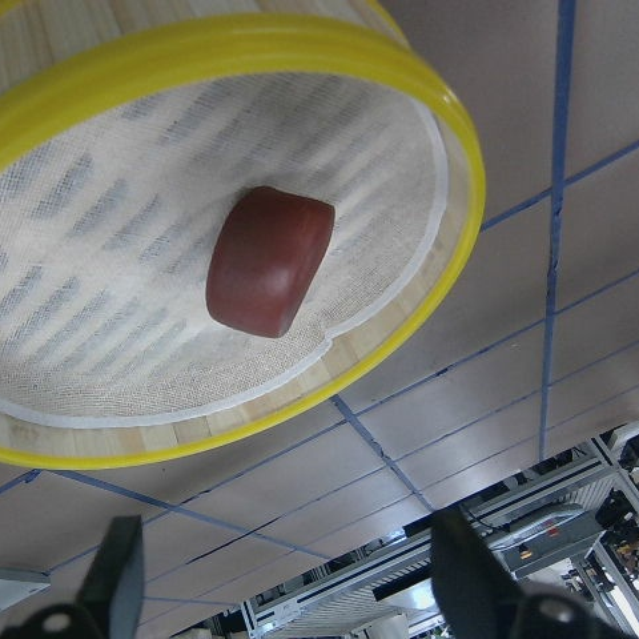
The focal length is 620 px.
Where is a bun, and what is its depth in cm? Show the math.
Location: (269, 260)
Edge pixels: (216, 243), (313, 278)
Size in pixels = sqrt((313 - 216)^2 + (278 - 243)^2) = 103 px
True size: about 4.2 cm
Depth = focal length * true size / size in pixels = 620 * 4.2 / 103 = 25.3 cm
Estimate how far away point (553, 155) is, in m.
0.45
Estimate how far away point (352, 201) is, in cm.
25.5
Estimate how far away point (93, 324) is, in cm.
26.5
